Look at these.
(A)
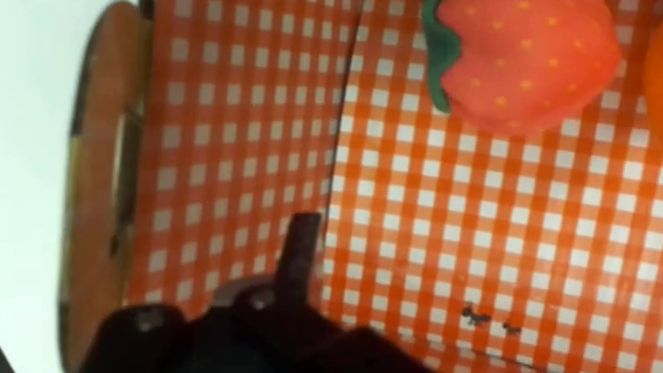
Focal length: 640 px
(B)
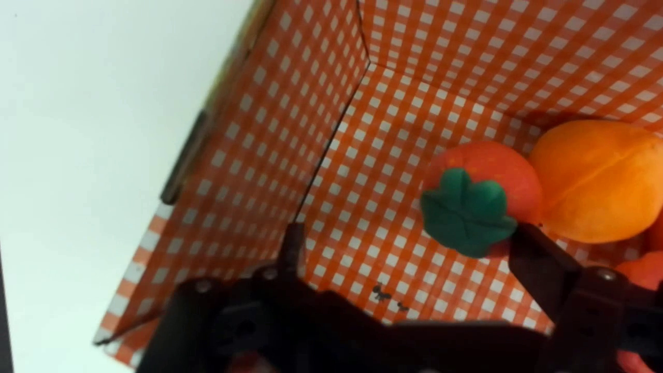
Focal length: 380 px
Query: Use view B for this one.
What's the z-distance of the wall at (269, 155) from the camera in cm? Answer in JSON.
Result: {"result_cm": 15.8}
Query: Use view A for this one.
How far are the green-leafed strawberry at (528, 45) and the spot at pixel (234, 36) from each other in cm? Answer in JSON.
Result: {"result_cm": 8.4}
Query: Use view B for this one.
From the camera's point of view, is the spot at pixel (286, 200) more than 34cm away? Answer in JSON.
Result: {"result": false}
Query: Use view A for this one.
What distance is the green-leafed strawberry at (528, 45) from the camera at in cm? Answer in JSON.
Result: {"result_cm": 18.0}
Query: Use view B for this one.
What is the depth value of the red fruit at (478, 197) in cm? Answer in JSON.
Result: {"result_cm": 15.0}
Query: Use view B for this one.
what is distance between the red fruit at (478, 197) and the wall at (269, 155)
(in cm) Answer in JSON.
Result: {"result_cm": 8.6}
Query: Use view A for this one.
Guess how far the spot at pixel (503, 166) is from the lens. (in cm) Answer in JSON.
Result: {"result_cm": 24.0}
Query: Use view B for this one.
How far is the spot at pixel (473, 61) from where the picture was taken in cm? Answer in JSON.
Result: {"result_cm": 18.2}
